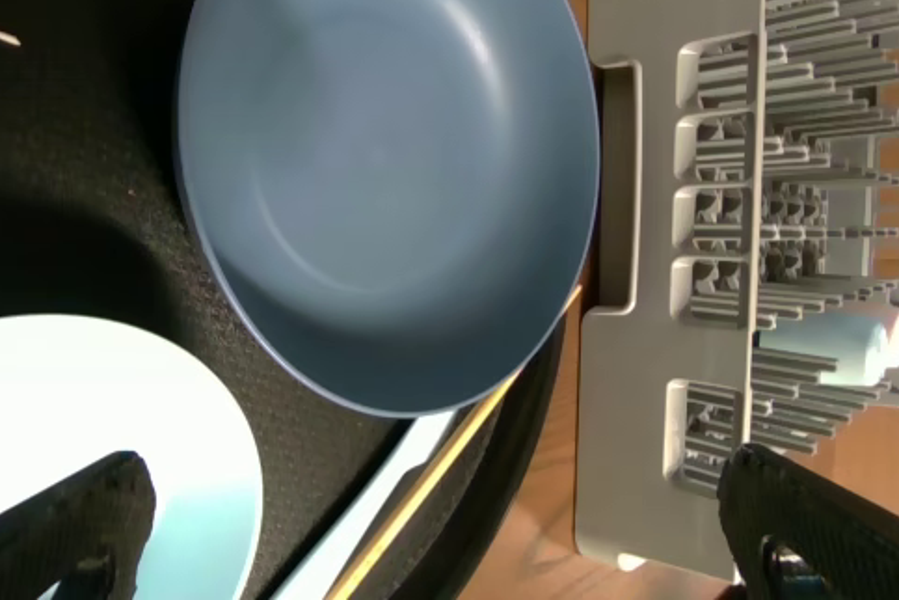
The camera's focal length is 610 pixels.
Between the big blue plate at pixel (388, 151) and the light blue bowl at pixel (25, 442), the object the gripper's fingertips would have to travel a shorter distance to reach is the light blue bowl.
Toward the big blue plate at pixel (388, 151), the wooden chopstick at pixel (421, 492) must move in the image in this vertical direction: up.
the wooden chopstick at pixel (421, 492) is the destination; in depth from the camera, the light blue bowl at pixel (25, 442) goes farther
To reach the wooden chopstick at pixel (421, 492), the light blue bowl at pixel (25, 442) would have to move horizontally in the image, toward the right.
